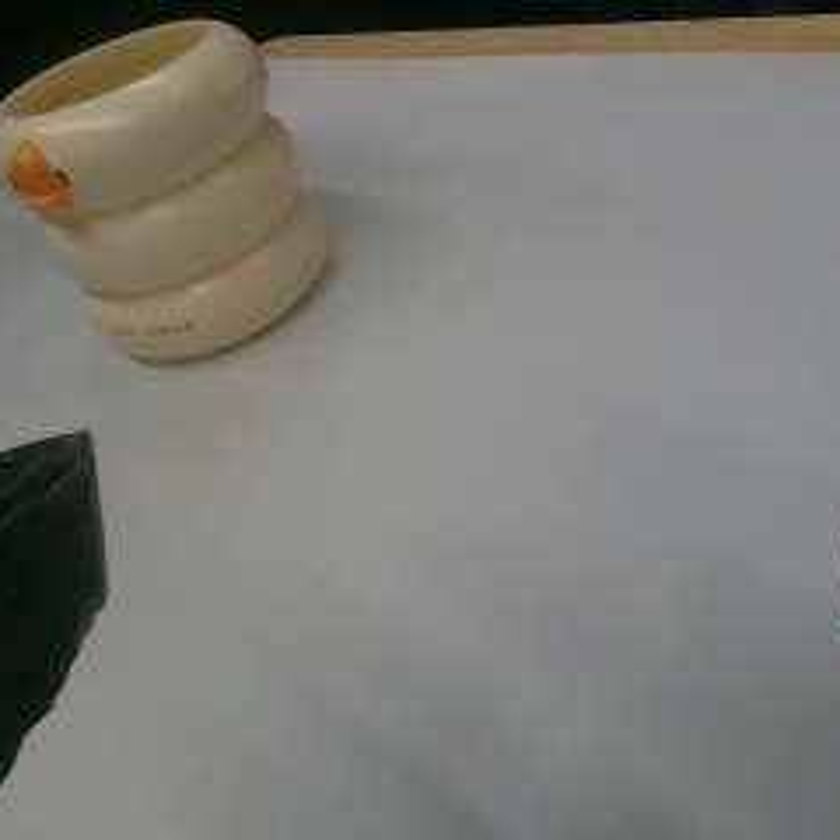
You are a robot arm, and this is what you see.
the cream holder at <134, 141>, width
Give it in centimetres.
Answer: 9.3 cm
How far away does the cream holder at <134, 141> sit from the point where this was shot (centimetres)?
Answer: 23.6 cm
